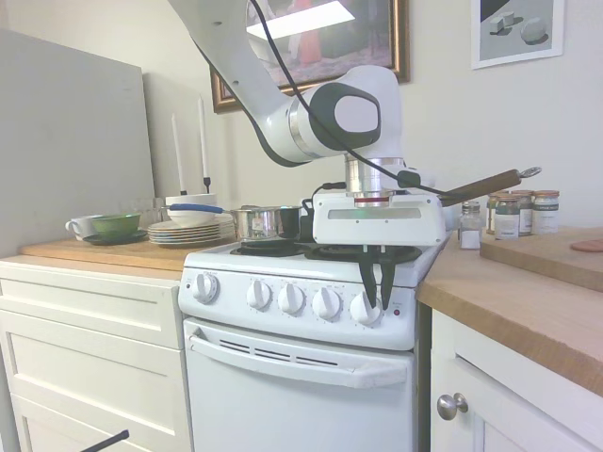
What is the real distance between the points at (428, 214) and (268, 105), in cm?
27.1
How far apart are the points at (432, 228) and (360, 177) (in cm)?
12.0
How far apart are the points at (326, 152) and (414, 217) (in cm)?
15.5
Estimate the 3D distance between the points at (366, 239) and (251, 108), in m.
0.25
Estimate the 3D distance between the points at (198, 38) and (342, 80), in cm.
18.5
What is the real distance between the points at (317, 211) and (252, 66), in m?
0.23
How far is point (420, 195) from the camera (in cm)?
50.1
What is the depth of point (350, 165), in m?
0.54
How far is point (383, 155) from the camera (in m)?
0.51
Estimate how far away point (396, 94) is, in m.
0.52
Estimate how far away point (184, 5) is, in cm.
40.1
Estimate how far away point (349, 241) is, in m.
0.57
